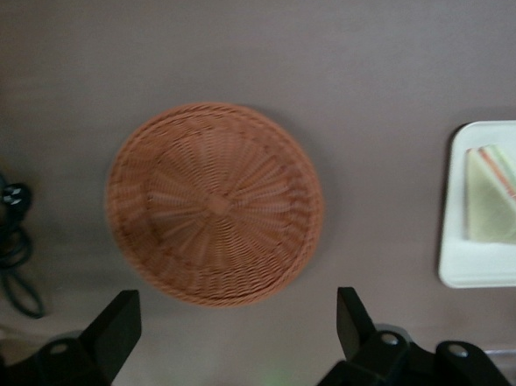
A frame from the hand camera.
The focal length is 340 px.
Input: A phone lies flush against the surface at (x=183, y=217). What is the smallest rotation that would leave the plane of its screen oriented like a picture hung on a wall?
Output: 88°
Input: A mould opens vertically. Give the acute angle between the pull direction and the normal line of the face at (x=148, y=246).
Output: 61°
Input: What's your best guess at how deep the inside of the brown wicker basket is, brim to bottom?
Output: 1.8 in
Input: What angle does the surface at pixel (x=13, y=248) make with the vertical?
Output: 81°
